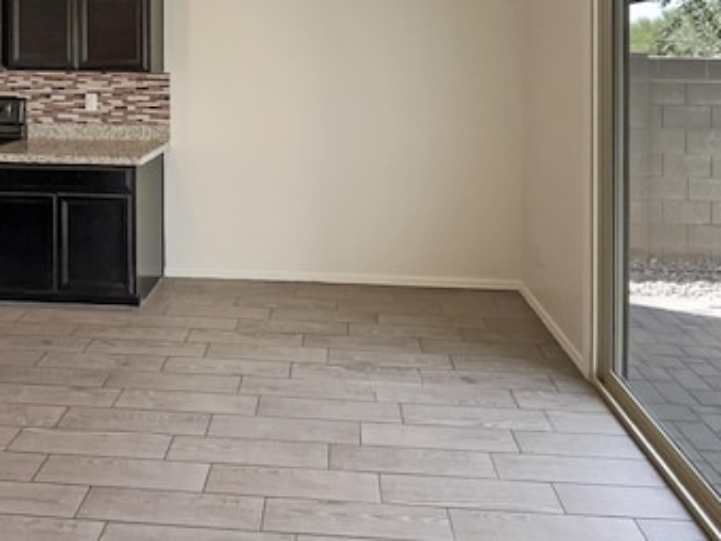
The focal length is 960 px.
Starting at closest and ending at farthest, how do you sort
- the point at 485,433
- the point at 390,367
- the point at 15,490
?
1. the point at 15,490
2. the point at 485,433
3. the point at 390,367

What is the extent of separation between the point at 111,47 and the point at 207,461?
2.96 meters

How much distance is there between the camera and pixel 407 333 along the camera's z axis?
4.99m

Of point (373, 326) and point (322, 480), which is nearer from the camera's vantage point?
point (322, 480)

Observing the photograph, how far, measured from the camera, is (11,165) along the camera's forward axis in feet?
16.8

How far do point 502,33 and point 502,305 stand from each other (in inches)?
64.5

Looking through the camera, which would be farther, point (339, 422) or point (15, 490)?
point (339, 422)

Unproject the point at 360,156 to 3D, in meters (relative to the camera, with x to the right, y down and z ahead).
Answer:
(0.00, -0.71, 5.91)

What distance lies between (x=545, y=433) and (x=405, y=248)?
2.48 meters

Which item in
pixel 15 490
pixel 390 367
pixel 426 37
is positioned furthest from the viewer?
pixel 426 37

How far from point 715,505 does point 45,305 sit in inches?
144

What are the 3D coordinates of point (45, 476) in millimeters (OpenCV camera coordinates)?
(-1035, 673, 3135)

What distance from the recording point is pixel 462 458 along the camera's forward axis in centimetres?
341

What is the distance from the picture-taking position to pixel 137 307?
5.30 m

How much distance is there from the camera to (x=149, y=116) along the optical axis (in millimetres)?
5829

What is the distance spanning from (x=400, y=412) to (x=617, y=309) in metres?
1.04

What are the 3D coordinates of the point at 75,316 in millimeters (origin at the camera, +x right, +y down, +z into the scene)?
(-1538, 246, 5104)

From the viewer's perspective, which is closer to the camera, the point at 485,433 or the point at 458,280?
the point at 485,433

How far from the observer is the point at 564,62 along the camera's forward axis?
470cm

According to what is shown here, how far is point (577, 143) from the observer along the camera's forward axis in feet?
14.6

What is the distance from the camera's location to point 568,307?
4716mm

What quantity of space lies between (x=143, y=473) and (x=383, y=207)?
3.11 m

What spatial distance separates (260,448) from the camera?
3.43 m
